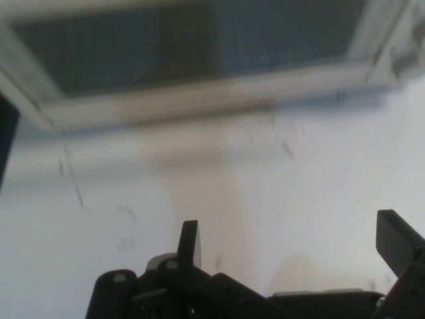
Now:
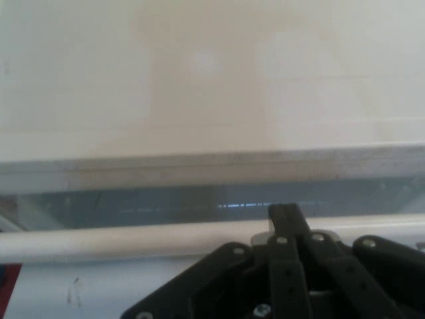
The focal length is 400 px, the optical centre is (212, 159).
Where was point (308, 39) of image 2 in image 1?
out of view
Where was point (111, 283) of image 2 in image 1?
[98, 149]
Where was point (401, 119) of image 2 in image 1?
out of view
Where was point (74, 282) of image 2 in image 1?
[65, 152]
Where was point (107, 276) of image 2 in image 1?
[94, 143]
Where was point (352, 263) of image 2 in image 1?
on the gripper
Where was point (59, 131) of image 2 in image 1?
out of view
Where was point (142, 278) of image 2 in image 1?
[128, 142]
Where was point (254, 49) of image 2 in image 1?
out of view
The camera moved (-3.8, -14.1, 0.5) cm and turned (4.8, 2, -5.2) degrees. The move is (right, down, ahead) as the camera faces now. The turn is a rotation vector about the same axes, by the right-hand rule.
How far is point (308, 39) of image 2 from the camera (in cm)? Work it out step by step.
In image 1: out of view, so can't triangulate
Depth ≈ 31.0 cm
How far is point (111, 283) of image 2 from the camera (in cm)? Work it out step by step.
In image 1: (98, 149)
Lens distortion: small
Without the rotation = (98, 149) rotated by (-4.8, -2, 5.2) degrees = (83, 172)
Disparity in y = 172 − 283 = -111 px
Pixels from centre = 172 − 159 = 13 px
Depth = (focal length × move down − pixels from centre × move ahead) ÷ disparity = (400 × (-14.1) − 13 × 0.5) ÷ (-111) = (-5640 − 6.5) ÷ (-111) = -5646.5 ÷ (-111) = 50.9 cm
